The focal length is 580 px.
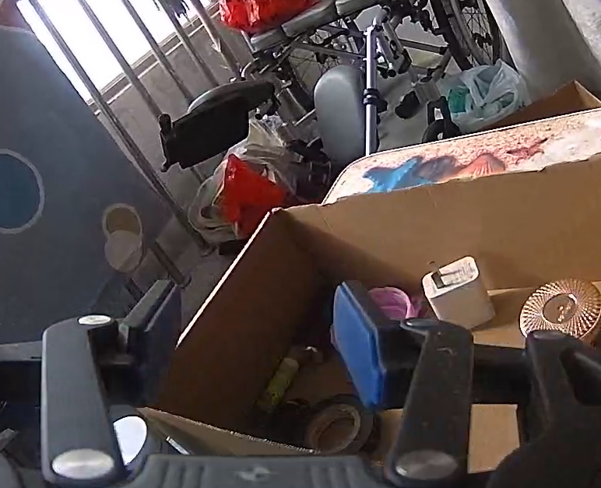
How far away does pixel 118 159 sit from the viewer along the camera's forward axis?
1643 millimetres

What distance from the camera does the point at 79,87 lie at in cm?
158.3

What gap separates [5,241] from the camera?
1351mm

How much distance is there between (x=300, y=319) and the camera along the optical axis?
1.831 feet

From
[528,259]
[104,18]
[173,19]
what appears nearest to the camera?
[528,259]

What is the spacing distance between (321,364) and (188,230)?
141.8 centimetres

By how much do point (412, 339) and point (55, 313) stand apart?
1509 mm

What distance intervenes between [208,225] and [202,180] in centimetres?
17.0

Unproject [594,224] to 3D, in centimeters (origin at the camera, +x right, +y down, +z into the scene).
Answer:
(21.7, -0.8, 39.2)

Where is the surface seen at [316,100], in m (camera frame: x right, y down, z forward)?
(0.039, -0.337, 1.343)

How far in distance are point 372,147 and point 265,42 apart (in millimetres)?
556

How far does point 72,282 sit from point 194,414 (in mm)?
1167

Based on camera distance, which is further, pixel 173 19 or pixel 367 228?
pixel 173 19

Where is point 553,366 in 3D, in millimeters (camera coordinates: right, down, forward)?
(38, 20, 82)

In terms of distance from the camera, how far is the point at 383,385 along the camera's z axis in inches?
4.12

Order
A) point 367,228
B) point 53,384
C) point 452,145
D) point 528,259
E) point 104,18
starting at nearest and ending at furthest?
point 53,384, point 528,259, point 367,228, point 452,145, point 104,18

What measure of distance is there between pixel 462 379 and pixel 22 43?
64.63 inches

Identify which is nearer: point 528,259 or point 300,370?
point 528,259

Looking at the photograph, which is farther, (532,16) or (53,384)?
(532,16)

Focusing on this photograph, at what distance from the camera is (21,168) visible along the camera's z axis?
1398 mm

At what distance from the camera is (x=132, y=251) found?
1.655m

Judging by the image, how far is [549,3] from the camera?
1.246 meters

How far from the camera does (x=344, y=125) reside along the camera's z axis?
50.71 inches
